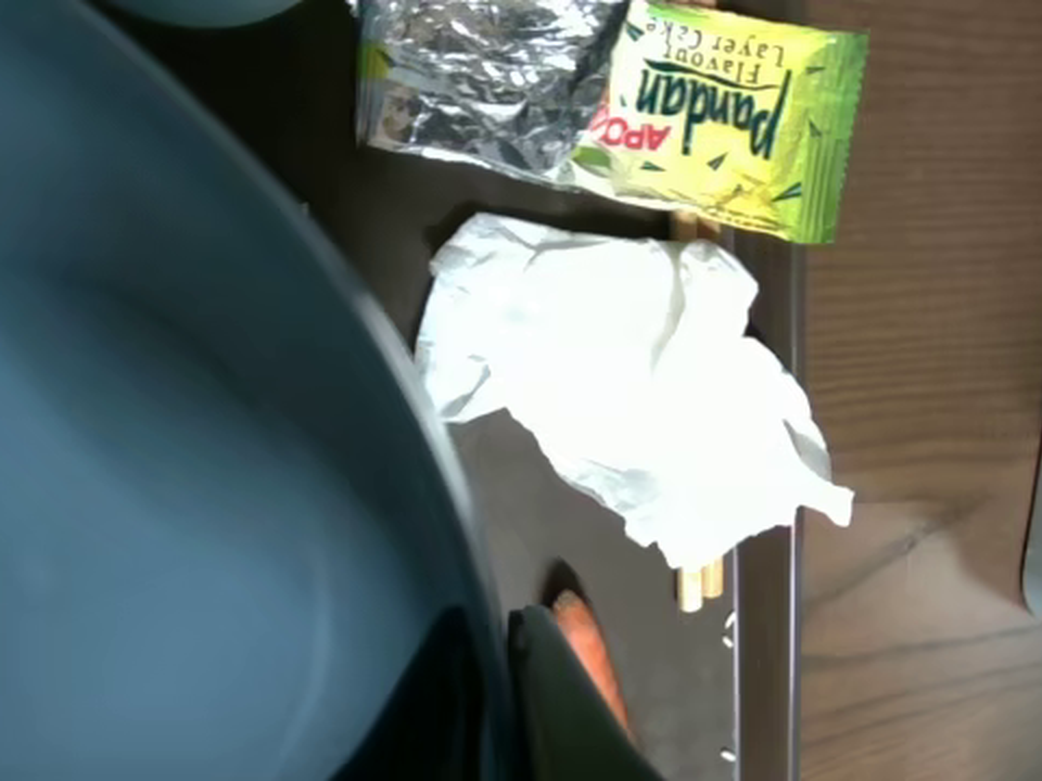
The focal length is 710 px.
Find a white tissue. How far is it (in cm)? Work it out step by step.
Pixel: (582, 326)
Opposite edges: (445, 245), (850, 507)
Size in the image = √((850 − 445)² + (507 − 245)²) = 482 px
True size ≈ 13.3 cm
Distance from the camera = focal length × true size / size in the image = 710 × 13.3 / 482 = 19.6 cm
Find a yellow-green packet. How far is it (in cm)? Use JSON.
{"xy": [717, 139], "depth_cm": 18.2}
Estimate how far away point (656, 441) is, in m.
0.192
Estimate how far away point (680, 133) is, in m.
0.180
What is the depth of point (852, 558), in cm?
25.6
